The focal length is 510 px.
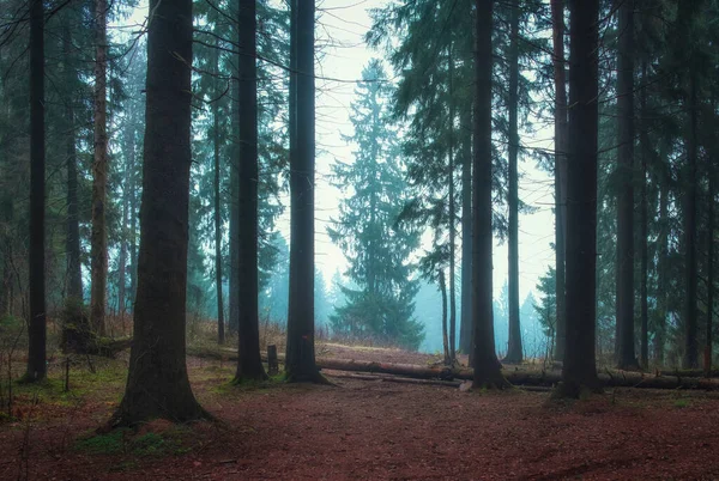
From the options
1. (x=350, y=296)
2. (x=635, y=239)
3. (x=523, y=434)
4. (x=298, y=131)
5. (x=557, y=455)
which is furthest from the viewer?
(x=350, y=296)

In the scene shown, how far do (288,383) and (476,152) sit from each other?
20.3 feet

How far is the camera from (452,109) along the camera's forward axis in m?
14.2

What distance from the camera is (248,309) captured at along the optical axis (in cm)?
1052

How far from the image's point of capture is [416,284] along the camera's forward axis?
32.9 metres

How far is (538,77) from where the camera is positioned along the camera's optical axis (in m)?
14.4

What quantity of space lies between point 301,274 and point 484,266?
12.7ft

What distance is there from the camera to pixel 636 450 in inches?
219

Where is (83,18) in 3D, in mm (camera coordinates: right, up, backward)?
(-7682, 6182, -14312)

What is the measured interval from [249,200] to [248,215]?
331 mm

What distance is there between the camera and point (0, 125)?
17156 mm

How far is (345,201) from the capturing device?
33469 millimetres

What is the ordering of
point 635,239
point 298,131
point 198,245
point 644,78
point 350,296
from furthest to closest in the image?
point 350,296 → point 198,245 → point 635,239 → point 644,78 → point 298,131

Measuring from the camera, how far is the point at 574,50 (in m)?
8.48

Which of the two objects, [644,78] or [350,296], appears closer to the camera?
[644,78]

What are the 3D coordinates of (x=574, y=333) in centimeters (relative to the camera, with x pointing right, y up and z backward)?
(347, -150, -830)

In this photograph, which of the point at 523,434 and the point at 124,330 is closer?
the point at 523,434

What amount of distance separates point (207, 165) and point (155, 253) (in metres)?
18.3

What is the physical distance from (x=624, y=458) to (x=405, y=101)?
1133 cm

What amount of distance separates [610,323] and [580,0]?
861 inches

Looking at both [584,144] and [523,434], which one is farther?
[584,144]

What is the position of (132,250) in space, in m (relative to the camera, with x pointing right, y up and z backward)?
(-12.71, -0.57, -28.81)

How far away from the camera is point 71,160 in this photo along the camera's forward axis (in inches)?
614
